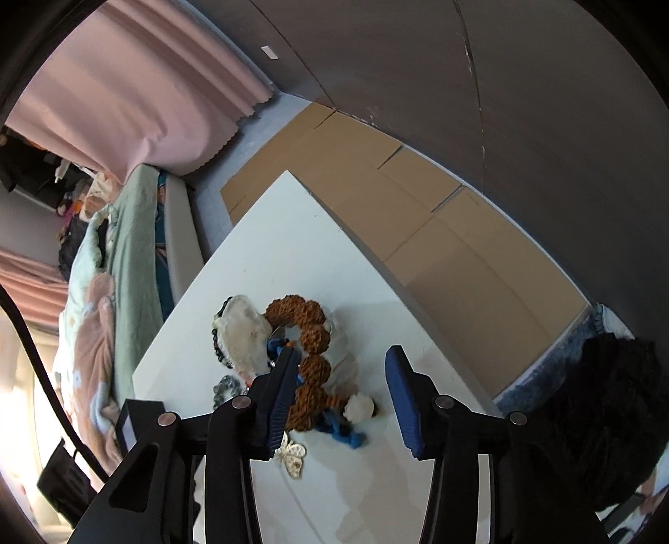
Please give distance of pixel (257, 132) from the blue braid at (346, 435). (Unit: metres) I'd say 1.515 m.
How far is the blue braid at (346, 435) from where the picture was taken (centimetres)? The blue braid at (346, 435) sits about 14.4 cm away.
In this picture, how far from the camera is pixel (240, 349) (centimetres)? It's about 14.7 cm away.
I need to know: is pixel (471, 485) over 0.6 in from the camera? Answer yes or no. yes
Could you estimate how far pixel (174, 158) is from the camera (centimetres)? The camera is 107.9 cm from pixel (174, 158).
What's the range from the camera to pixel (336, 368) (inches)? 6.3 in from the camera.
